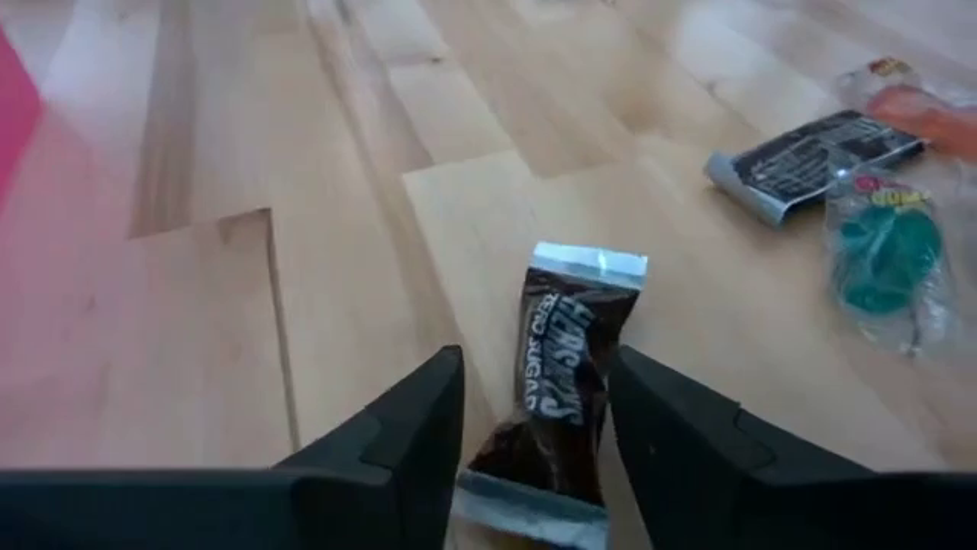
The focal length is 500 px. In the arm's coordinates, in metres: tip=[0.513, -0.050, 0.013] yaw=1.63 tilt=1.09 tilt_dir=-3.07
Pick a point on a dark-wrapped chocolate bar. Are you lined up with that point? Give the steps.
Dark-wrapped chocolate bar: at (564, 364)
Spot straight below the gripper: (538, 365)
Offset right in the picture ~ 0.006 m
Offset up in the picture ~ 0.000 m
Picture right, in the arm's axes = (cos(yaw), sin(yaw)) = (cos(1.63), sin(1.63)) = (-0.059, 0.998)
Picture up, in the arm's axes = (-sin(yaw), cos(yaw)) = (-0.998, -0.059)
Move = offset right * picture right + offset up * picture up = 0.006 * (-0.059, 0.998) + 0.000 * (-0.998, -0.059) = (0.000, 0.006) m
Target = tip + move = (0.513, -0.050) + (0.000, 0.006) = (0.513, -0.044) m
Distance to move = sqrt(0.000**2 + 0.006**2) = 0.006 m
Lined up (within 0.02 m)? 0.006 < 0.02, so yes
